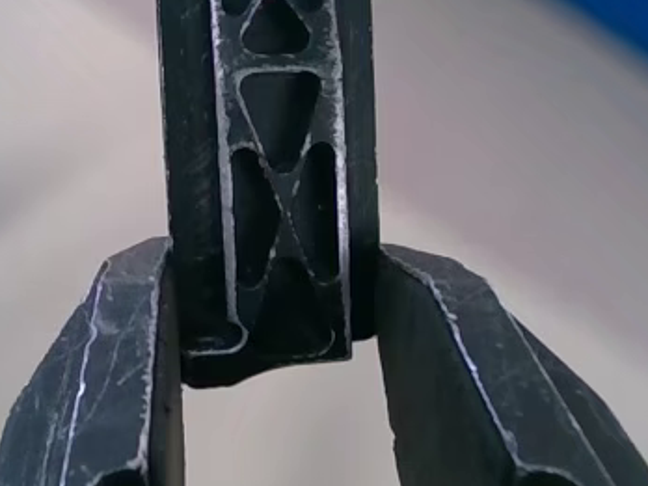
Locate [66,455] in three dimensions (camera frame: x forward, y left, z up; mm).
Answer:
(60, 21, -18)

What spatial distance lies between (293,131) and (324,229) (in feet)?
0.04

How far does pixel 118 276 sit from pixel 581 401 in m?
0.05

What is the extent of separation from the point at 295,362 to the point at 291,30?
41 mm

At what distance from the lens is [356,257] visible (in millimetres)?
94

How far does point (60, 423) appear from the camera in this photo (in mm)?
62

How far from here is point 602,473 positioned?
66mm

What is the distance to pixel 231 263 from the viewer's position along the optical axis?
0.09 m

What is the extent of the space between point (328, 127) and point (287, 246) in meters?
0.01

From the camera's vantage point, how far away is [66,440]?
6.1 cm

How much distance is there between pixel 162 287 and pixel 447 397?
0.102 feet

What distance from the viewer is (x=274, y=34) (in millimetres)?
90

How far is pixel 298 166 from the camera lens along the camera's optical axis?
0.09 metres

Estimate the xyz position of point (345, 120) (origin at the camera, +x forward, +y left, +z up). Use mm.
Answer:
(92, -3, 15)

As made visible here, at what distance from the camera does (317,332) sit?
0.09 m

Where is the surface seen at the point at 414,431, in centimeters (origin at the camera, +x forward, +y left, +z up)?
(8.3, -1.0, -2.0)

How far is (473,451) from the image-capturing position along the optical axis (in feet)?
0.23
